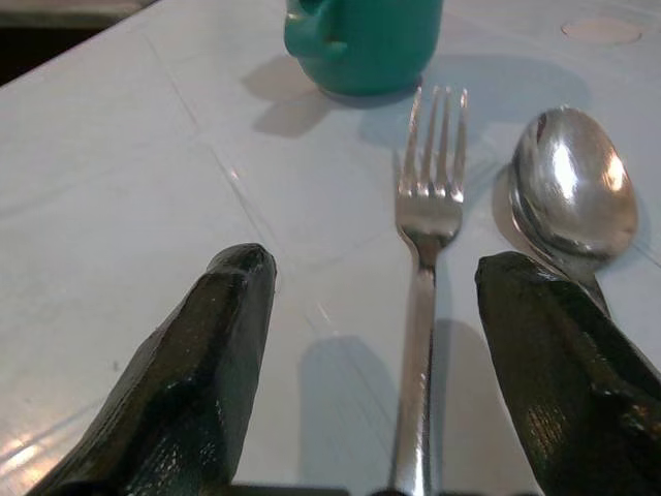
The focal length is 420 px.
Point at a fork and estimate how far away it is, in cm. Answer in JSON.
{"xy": [427, 268], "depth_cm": 13.5}
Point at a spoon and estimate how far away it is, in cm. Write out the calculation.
Position in the image: (574, 197)
Opposite edges: (531, 247), (627, 173)
Size in the image = sqrt((627 - 531)^2 + (247 - 173)^2) = 121 px
Real size: about 4.1 cm
Depth = focal length * real size / size in the image = 420 * 4.1 / 121 = 14.2 cm
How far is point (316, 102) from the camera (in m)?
0.223
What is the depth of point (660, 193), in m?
0.156
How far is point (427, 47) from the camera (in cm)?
20.1
